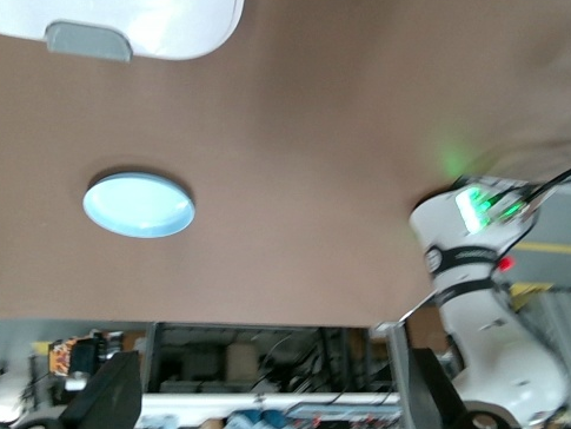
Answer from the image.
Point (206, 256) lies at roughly 102.9 cm from the camera.
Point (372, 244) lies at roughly 101.8 cm from the camera.
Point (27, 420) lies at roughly 11.3 cm from the camera.
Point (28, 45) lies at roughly 55.9 cm from the camera.
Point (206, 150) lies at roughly 73.0 cm from the camera.
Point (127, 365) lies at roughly 14.4 cm from the camera.
